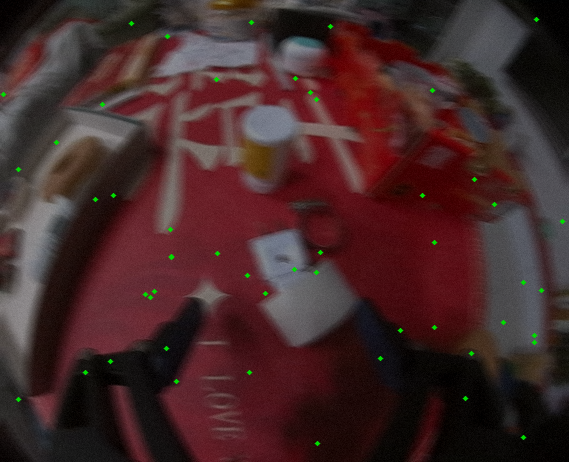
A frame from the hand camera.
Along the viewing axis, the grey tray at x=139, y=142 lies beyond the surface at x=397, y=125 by 2cm.
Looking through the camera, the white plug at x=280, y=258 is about 14cm away.
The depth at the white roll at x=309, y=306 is 10cm.
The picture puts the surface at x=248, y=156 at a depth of 13cm.
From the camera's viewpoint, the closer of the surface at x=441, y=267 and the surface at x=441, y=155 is the surface at x=441, y=155.
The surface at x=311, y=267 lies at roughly 15cm from the camera.
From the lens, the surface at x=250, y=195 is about 17cm away.
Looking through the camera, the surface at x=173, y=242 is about 15cm away.
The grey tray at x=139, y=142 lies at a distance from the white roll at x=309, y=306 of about 18cm.
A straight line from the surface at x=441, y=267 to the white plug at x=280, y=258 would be 16cm long.
